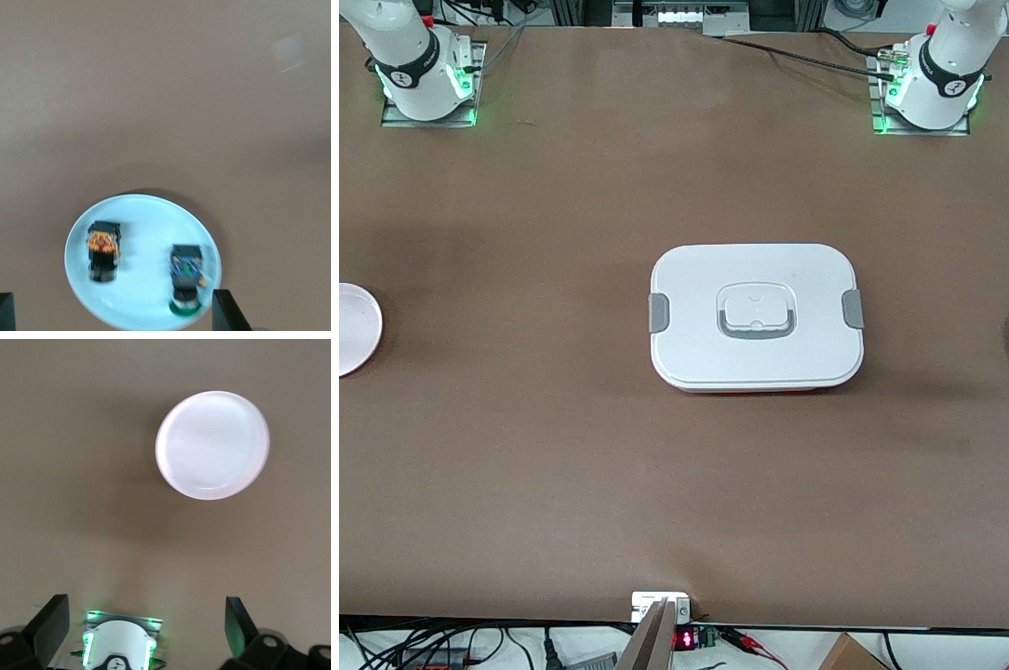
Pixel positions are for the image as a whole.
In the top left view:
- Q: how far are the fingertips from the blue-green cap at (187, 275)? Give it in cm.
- Roughly 24 cm
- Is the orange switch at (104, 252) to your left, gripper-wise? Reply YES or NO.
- YES
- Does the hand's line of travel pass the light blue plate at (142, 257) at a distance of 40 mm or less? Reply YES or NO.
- NO
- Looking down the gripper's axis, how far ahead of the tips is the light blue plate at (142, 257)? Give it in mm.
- Roughly 247 mm
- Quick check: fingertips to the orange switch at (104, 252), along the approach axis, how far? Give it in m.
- Roughly 0.22 m
